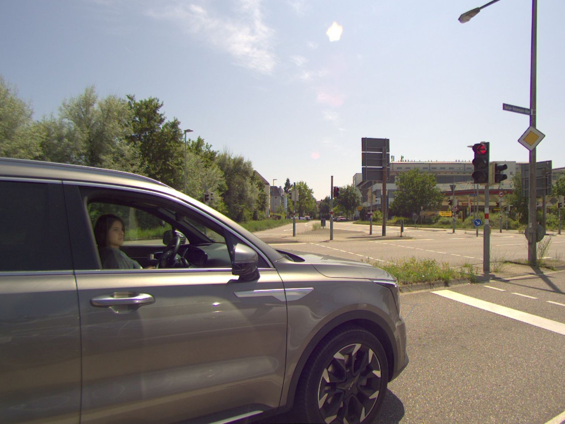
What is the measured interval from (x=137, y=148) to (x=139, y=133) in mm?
5178

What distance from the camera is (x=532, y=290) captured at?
670cm

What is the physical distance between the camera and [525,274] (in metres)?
8.73

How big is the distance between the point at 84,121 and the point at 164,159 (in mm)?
6256

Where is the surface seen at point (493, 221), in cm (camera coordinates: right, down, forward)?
(2991, 126, 4774)

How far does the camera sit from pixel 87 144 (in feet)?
75.3

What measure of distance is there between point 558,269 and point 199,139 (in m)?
33.3

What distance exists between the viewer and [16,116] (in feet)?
59.9

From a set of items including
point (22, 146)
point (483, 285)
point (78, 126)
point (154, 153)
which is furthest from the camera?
point (154, 153)

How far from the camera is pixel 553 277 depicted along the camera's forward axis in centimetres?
815

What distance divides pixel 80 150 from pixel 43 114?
9.05 ft

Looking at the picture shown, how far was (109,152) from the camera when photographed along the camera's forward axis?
23.5m

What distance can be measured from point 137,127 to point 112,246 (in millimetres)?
24591

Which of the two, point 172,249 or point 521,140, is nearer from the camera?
point 172,249

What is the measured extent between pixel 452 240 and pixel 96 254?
19.0 meters

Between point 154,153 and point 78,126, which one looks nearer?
point 78,126

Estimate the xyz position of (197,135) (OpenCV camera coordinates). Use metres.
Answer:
(-8.80, -7.69, 36.73)

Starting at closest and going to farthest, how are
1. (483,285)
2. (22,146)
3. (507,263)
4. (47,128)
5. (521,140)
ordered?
(483,285) → (507,263) → (521,140) → (22,146) → (47,128)

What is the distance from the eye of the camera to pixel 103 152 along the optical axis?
880 inches

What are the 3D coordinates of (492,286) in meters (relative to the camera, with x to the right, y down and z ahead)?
(4.41, 1.49, 7.08)

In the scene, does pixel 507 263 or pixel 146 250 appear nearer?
pixel 146 250

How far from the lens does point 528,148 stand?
41.5 ft

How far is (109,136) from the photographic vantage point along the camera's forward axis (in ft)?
80.7
